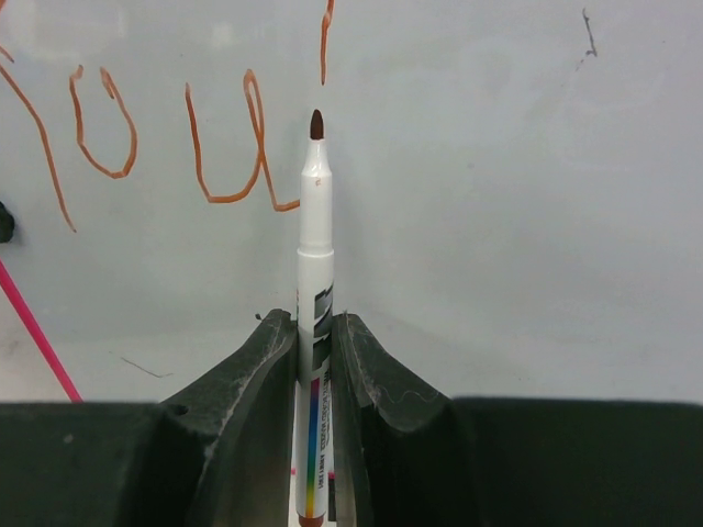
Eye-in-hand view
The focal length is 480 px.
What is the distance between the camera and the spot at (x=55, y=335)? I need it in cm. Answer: around 19.5 centimetres
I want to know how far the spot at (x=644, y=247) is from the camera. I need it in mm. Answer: around 147 millimetres
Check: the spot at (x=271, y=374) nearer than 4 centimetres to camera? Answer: no
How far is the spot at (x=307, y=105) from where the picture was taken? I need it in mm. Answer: around 124 millimetres
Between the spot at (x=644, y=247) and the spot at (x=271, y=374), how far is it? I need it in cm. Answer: around 12.1 centimetres
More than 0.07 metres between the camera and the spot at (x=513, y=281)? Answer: yes
